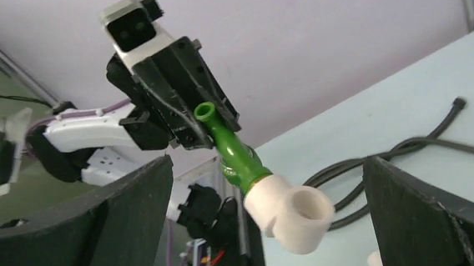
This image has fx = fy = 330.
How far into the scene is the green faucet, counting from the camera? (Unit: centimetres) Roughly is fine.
26 centimeters.
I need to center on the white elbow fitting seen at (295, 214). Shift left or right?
Right.
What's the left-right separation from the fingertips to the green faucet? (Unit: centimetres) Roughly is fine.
2 centimeters left.
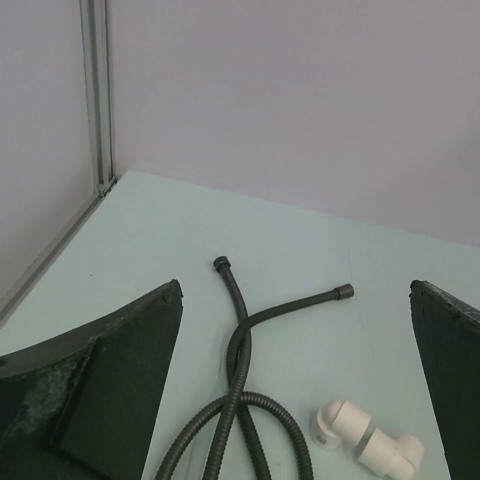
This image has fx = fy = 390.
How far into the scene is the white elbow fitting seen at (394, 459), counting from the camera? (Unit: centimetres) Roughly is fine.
39 centimeters.
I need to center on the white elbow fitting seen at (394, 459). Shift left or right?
Right.
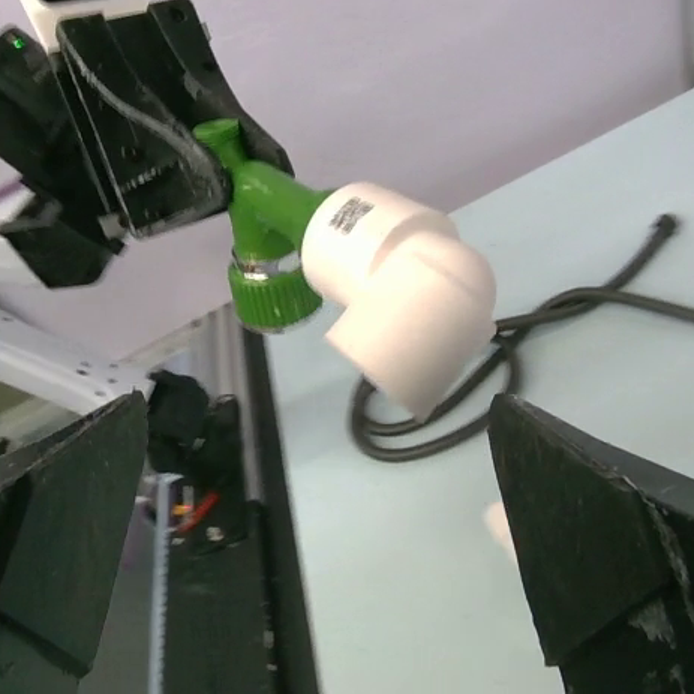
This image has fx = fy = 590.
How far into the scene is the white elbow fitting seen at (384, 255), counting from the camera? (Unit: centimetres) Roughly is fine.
15 centimeters.
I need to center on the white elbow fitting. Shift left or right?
Right.
